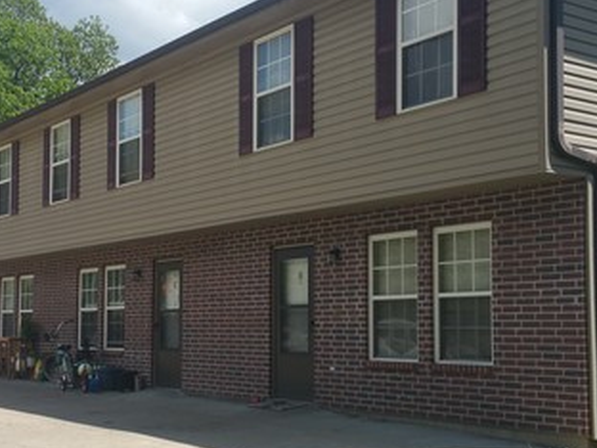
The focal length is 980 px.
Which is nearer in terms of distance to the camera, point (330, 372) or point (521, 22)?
point (521, 22)

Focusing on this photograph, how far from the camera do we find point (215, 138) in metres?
14.2

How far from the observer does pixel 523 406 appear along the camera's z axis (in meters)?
10.1

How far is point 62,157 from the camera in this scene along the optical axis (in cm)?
1882

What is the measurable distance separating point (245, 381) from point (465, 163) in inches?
226

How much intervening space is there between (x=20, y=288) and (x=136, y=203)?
6984mm

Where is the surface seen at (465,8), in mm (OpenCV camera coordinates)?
(1743, -2244, 10276)

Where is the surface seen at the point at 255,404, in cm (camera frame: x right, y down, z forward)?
(-60, 251, 1358)

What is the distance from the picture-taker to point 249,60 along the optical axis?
44.7 feet

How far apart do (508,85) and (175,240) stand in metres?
7.87

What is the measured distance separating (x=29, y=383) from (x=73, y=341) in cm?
118

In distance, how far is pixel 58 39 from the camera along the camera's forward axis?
159ft

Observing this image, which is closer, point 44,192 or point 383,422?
point 383,422

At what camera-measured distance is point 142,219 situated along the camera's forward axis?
15792 millimetres

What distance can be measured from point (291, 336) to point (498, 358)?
3.95 m

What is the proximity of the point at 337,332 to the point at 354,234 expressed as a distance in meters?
1.28

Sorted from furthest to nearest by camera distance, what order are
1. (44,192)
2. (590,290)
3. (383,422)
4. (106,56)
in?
(106,56), (44,192), (383,422), (590,290)

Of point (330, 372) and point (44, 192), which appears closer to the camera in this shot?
point (330, 372)

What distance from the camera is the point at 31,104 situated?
4421cm

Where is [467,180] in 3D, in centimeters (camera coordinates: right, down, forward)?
(173, -44, 1006)

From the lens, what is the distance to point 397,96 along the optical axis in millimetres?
11067

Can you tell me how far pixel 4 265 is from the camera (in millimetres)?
22229

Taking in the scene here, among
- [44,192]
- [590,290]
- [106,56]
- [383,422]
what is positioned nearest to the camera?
[590,290]
